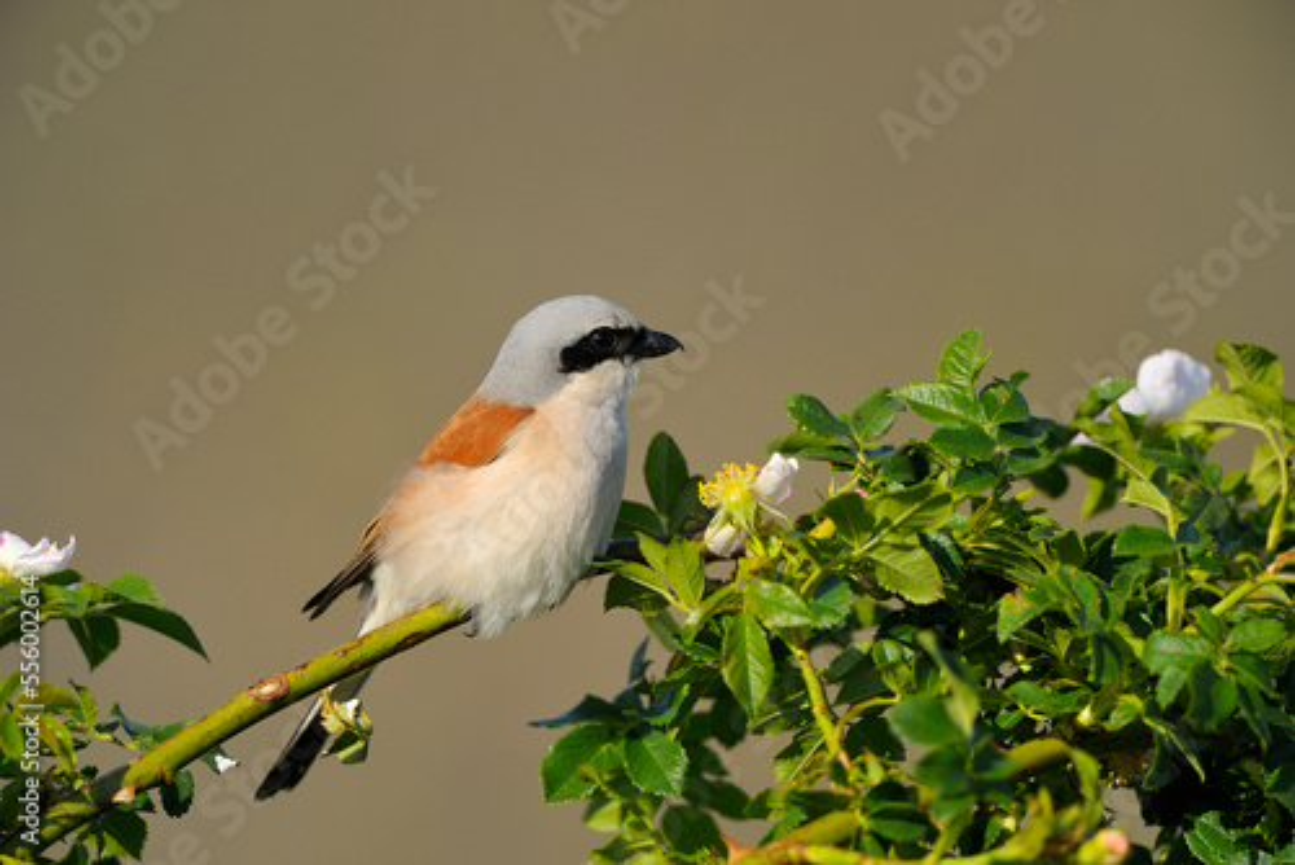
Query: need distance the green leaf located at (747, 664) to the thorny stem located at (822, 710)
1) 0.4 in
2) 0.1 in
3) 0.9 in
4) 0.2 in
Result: 3) 0.9 in
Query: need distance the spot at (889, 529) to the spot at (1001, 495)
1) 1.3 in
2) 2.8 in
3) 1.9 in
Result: 3) 1.9 in
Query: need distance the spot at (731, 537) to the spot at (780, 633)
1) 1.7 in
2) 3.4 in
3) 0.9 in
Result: 1) 1.7 in
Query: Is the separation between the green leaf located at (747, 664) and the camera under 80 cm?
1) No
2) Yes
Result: 2) Yes
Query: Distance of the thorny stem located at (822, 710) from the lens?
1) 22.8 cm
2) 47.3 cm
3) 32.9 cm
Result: 2) 47.3 cm
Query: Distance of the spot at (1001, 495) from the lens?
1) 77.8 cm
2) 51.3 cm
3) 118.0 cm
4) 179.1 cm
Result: 2) 51.3 cm
